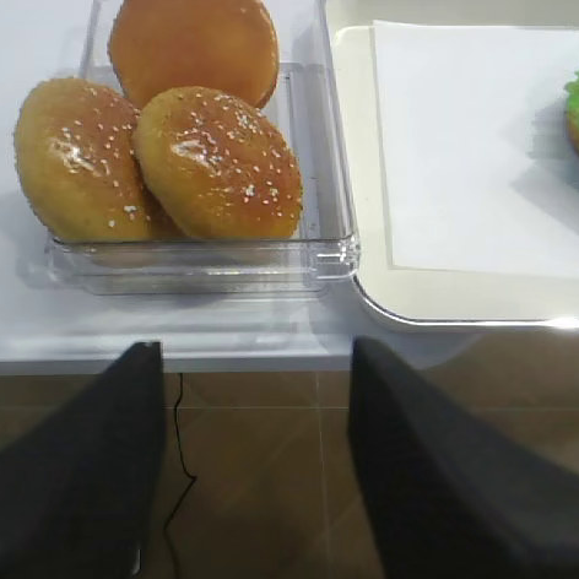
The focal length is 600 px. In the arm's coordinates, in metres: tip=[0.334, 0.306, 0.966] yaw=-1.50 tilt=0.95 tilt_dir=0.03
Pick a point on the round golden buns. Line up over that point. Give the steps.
Round golden buns: pixel (217, 161)
Going straight down, the gripper lands at: (236, 531)
Offset right in the image: about -0.010 m
Offset up in the image: about 0.140 m
Image right, in the arm's axes = (cos(yaw), sin(yaw)) = (cos(-1.50), sin(-1.50)) = (0.071, -0.997)
Image up, in the arm's axes = (-sin(yaw), cos(yaw)) = (0.997, 0.071)
Move = offset right * image right + offset up * image up = -0.010 * (0.071, -0.997) + 0.140 * (0.997, 0.071) = (0.139, 0.020) m
Goal = tip + move = (0.334, 0.306) + (0.139, 0.020) = (0.473, 0.326) m
Distance to move = sqrt(0.139^2 + 0.020^2) = 0.140 m
Lined up before moving (within 0.02 m)? 0.140 >= 0.02, so no
